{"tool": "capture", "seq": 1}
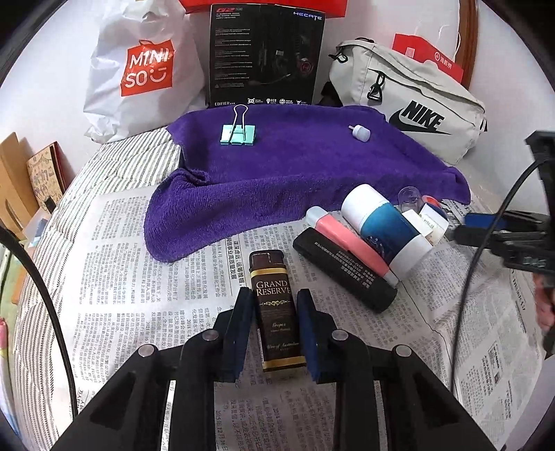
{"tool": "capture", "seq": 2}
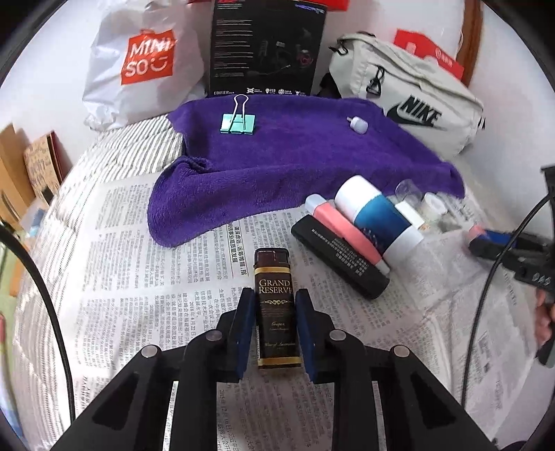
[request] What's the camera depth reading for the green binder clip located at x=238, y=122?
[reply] 23.7 cm
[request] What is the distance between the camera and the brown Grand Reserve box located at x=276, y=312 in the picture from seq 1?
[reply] 11.3 cm
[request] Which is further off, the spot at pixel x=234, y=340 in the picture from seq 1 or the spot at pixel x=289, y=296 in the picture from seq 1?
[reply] the spot at pixel x=289, y=296 in the picture from seq 1
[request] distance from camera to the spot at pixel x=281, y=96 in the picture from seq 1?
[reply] 35.7 cm
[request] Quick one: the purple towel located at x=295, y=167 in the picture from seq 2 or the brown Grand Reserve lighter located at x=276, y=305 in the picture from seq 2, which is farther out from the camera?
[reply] the purple towel
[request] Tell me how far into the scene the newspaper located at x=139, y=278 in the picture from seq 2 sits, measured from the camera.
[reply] 12.4 cm
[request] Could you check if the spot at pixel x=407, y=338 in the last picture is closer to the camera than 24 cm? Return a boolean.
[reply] true
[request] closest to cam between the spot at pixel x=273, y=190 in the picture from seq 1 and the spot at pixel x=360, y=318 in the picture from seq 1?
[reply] the spot at pixel x=360, y=318 in the picture from seq 1
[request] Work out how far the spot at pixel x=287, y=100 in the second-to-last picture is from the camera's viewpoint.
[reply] 36.5 cm
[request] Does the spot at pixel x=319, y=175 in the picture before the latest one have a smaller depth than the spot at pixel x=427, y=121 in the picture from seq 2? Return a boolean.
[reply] true
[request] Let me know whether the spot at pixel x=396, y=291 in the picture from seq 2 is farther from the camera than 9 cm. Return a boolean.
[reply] true
